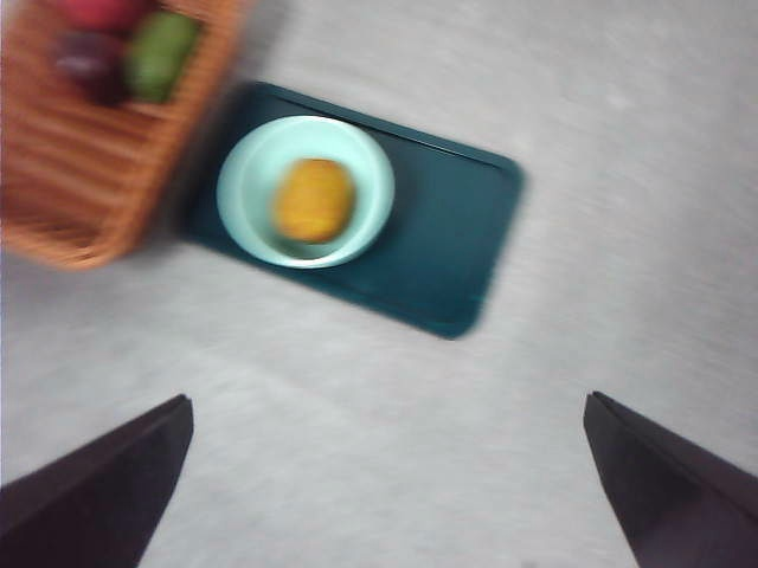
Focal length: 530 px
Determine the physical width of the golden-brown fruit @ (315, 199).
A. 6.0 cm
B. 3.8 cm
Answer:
A
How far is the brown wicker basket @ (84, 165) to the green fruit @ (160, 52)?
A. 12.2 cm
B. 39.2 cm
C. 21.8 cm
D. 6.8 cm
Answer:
A
